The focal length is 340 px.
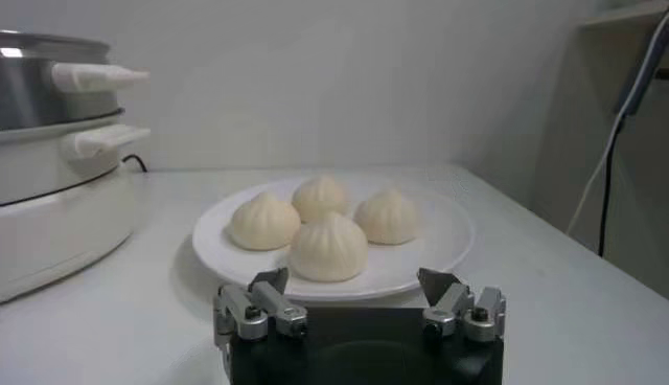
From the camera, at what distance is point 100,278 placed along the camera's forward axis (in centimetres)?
34.0

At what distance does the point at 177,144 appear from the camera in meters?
0.675

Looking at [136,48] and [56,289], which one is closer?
[56,289]

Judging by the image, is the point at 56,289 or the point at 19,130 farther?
the point at 56,289

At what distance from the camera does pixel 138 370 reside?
23.9cm

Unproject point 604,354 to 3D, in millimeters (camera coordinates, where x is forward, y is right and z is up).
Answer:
(246, 193, -116)

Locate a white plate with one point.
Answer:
(439, 246)

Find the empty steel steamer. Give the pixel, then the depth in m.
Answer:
(37, 82), 0.276 m

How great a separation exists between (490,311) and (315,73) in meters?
0.566

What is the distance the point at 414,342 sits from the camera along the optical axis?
0.140 meters

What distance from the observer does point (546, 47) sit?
2.009ft

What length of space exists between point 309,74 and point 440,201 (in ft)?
1.155

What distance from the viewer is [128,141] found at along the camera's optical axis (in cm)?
33.3

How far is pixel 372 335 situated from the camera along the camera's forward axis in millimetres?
144

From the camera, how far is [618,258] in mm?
580

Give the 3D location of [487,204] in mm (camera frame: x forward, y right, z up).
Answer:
(505, 221, -16)

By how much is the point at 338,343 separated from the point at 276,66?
0.583 m

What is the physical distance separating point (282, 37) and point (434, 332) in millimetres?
597

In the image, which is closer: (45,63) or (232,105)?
(45,63)
